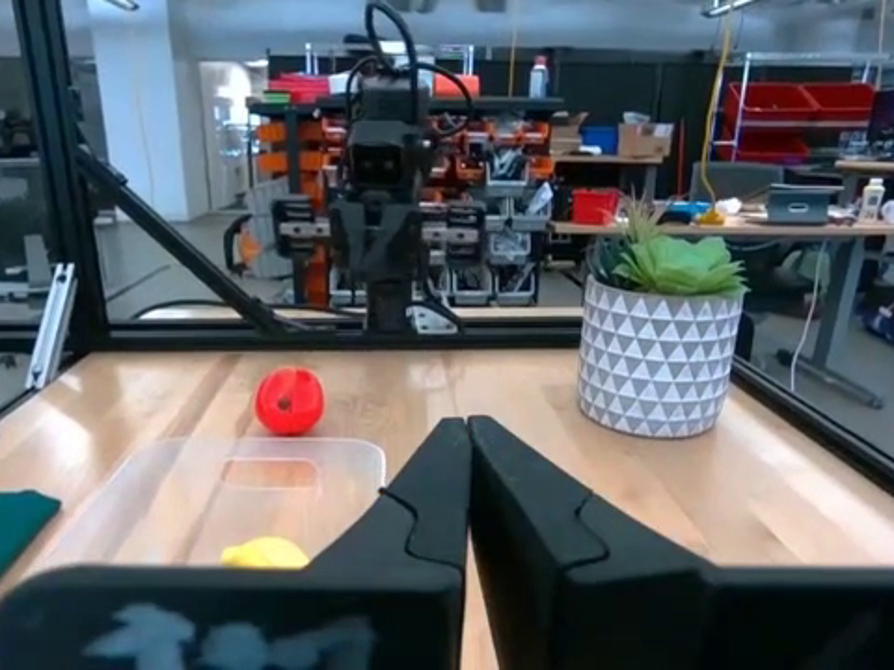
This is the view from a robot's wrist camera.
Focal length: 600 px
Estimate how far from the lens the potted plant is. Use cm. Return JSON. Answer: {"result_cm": 47.9}
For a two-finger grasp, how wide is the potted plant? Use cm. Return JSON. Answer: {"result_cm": 12.1}
